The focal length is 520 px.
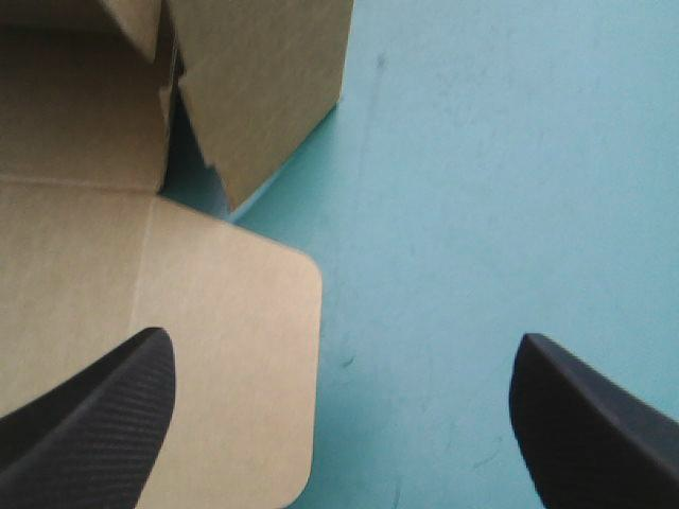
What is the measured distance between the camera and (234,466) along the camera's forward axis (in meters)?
0.259

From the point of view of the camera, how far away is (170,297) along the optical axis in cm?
28.1

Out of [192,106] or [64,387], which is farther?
[192,106]

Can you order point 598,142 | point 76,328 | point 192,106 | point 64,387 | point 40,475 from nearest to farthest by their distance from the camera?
point 40,475 → point 64,387 → point 192,106 → point 76,328 → point 598,142

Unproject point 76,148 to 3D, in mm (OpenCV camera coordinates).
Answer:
(-148, -46, 300)

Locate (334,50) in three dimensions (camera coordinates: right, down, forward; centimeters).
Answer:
(-0.2, -9.0, 26.3)

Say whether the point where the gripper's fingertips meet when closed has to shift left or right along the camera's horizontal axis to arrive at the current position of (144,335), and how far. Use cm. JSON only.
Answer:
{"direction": "left", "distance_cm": 4.2}

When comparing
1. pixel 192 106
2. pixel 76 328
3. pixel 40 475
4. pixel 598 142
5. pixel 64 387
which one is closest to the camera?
pixel 40 475

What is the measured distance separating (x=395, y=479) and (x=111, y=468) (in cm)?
20.5

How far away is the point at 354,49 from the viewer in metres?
0.339

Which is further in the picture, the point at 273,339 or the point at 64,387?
the point at 273,339

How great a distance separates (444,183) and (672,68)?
0.187m

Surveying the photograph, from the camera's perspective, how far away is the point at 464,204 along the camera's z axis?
1.031ft

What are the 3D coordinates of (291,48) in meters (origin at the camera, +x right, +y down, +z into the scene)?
(-0.020, -0.076, 0.220)

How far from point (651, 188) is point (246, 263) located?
0.832ft

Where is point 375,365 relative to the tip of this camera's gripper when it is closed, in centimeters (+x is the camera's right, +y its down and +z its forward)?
(1.9, 4.1, 15.9)

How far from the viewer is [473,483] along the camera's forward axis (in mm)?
269

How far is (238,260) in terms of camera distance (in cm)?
29.1

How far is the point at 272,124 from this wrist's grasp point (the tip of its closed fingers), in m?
0.161

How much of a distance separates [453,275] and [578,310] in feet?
0.243

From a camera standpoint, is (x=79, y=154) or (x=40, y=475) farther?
(x=79, y=154)

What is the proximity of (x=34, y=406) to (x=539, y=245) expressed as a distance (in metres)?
0.282

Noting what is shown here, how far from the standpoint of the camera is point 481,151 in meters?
0.326

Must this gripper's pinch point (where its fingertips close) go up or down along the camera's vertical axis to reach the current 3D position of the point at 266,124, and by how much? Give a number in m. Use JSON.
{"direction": "up", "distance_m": 0.082}

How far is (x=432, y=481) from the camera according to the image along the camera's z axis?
26.7cm

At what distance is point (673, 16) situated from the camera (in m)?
0.373

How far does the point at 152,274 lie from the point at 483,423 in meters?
0.193
